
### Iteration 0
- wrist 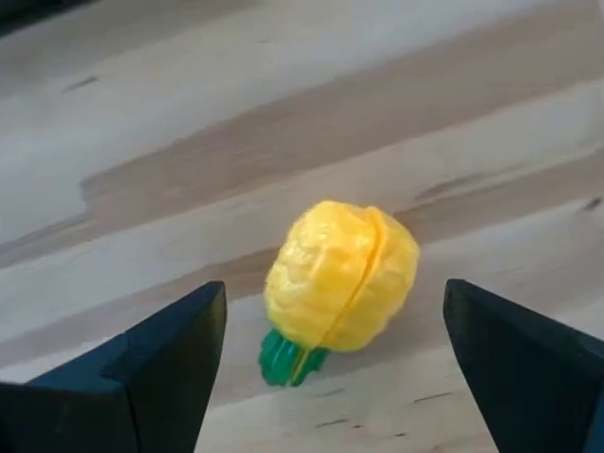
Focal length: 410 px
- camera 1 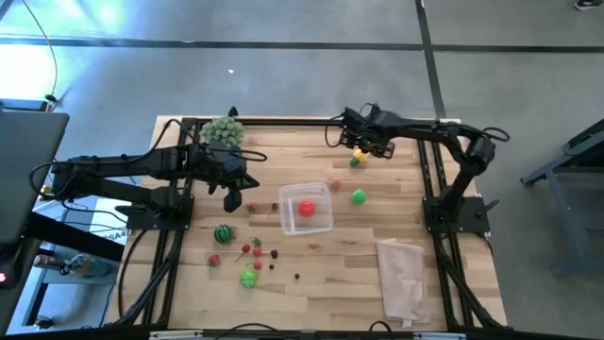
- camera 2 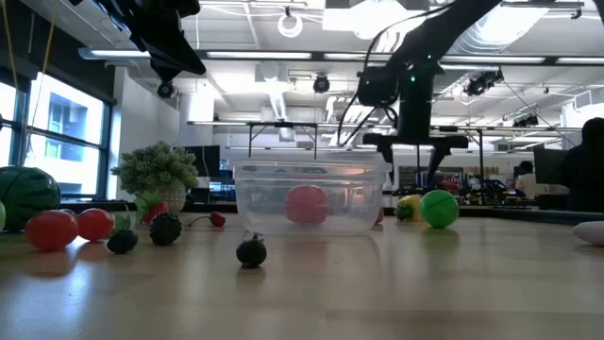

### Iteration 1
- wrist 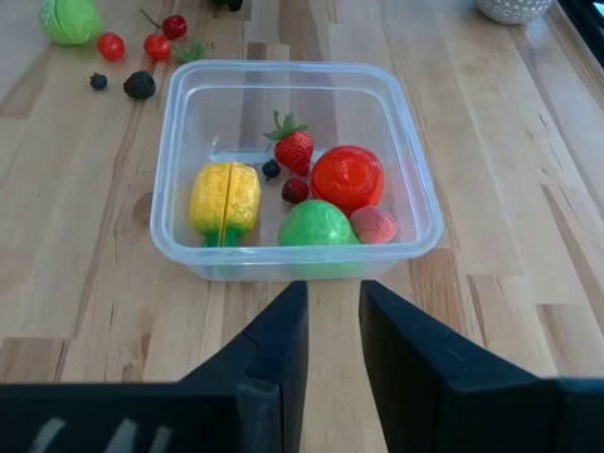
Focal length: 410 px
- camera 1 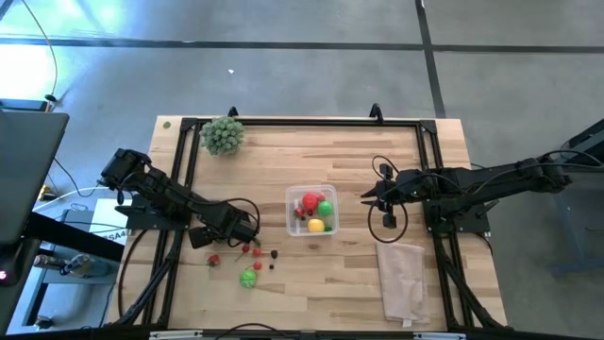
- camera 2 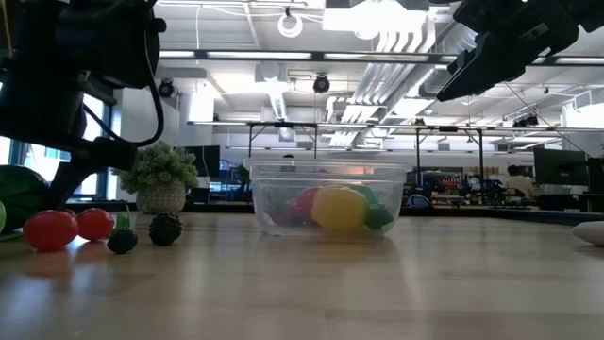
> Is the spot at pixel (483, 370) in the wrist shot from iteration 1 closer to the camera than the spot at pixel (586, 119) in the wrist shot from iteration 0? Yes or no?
Yes.
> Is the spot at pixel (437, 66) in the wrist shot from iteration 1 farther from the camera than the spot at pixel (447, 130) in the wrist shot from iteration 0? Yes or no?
Yes.
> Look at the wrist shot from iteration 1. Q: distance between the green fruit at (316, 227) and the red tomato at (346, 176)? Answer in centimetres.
Around 5.3 cm.
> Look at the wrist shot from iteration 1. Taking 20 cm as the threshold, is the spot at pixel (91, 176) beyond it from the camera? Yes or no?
Yes.
